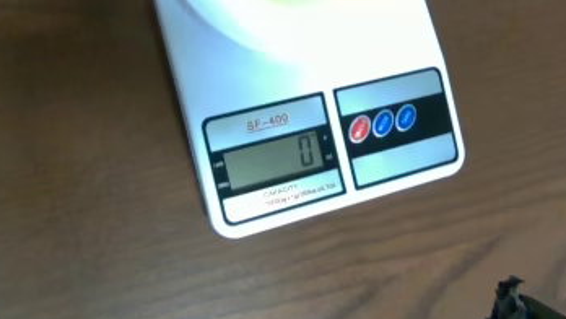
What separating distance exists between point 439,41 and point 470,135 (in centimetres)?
6.1

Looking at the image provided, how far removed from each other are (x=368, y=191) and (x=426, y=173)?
0.037m

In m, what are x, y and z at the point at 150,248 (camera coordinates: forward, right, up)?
(0.265, -0.068, -0.045)

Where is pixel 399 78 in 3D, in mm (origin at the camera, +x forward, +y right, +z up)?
(296, 63, 45)

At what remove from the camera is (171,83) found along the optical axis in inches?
11.00

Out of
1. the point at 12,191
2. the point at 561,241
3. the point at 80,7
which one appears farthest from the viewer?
the point at 561,241

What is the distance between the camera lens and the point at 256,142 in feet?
0.881

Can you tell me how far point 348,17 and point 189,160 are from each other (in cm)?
11.3

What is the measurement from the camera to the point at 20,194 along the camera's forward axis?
0.250 m

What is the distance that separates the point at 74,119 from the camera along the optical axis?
0.262m

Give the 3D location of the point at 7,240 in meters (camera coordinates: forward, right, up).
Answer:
(0.246, -0.133, -0.039)

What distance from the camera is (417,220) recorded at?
1.024 feet

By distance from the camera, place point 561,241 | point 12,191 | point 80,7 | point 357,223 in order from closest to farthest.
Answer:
point 12,191 → point 80,7 → point 357,223 → point 561,241

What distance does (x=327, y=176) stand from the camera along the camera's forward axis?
0.923 ft

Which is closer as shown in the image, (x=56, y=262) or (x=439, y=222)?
(x=56, y=262)

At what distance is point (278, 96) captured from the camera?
0.273 m

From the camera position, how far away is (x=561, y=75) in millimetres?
358

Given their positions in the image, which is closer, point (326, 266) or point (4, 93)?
point (4, 93)

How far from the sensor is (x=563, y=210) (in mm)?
344

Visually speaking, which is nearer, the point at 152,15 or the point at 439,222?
the point at 152,15

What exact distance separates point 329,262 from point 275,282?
1.26 inches

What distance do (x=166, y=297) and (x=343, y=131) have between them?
0.411ft

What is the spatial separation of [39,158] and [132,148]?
46 mm
